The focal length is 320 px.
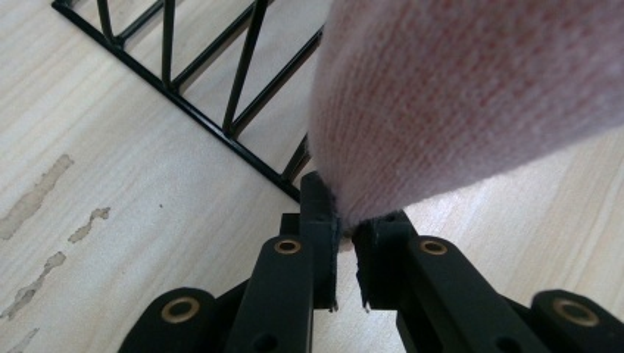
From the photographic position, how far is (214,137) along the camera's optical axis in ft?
0.46

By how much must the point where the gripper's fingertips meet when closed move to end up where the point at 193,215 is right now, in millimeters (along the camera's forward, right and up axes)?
(20, -59, -9)

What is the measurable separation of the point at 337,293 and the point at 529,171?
110 millimetres

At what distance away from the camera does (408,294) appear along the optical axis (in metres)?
0.08

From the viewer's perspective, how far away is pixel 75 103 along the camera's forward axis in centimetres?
13.6

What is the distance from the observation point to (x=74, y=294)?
0.12m

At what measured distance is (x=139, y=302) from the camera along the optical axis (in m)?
0.12

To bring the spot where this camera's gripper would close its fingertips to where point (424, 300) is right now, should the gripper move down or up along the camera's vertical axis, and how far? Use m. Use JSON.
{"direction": "down", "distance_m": 0.017}

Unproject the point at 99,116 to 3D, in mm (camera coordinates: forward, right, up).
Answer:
(136, -91, 26)

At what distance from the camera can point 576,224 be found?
0.15 m

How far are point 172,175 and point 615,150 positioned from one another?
21.5cm

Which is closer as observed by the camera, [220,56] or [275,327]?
[275,327]

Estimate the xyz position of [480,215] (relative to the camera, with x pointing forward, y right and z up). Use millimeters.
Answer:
(148, 78, -18)

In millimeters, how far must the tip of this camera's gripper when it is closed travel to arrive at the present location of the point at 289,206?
32

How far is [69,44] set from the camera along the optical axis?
14.0cm

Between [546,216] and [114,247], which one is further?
[546,216]

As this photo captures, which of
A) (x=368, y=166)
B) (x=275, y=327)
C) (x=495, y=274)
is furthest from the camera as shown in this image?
(x=495, y=274)

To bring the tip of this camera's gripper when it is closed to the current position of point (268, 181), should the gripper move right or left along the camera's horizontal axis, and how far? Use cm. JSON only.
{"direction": "left", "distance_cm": 2.8}

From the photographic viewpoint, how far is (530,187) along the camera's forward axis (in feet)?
0.50

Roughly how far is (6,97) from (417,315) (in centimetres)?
17.7

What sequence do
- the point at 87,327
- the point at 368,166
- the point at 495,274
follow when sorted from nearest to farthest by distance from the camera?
the point at 368,166 → the point at 87,327 → the point at 495,274

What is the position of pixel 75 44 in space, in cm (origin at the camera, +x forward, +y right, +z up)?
(14.1, -10.5, 5.9)

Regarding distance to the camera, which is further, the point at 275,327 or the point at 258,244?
the point at 258,244

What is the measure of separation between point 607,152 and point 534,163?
0.04 meters

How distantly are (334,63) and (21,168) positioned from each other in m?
0.14

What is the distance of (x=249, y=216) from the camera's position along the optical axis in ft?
0.45

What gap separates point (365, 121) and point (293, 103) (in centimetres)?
8.2
